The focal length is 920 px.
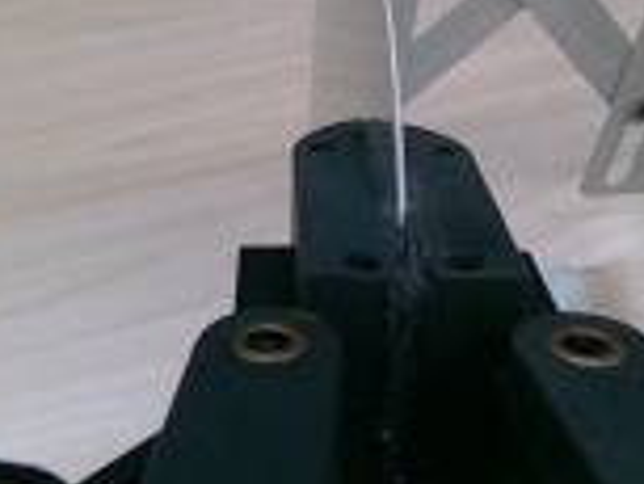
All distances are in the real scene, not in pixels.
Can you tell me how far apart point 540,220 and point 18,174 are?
0.561 ft

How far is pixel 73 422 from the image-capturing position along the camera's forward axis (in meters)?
0.248

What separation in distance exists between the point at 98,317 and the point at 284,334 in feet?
0.670

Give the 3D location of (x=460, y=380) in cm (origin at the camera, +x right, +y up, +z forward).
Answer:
(1.2, -1.2, 8.2)

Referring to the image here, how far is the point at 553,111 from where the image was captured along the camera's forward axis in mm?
327

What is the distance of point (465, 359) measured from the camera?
8.1cm

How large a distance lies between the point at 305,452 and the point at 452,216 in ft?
0.114

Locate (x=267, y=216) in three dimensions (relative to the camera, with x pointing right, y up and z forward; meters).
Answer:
(-0.018, 0.009, 0.292)

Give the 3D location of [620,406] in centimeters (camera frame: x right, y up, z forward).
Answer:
(2.1, -1.1, 6.6)

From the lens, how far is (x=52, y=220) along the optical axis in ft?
0.942

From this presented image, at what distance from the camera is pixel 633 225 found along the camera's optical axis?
0.977ft

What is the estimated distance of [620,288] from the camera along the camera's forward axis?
0.282 metres

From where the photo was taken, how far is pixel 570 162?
0.313 m

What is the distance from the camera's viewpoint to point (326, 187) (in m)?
0.096

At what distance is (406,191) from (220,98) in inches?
9.43

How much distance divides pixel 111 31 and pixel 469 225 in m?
0.283

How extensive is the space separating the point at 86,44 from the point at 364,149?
10.04 inches

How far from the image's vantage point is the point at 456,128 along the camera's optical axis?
320mm
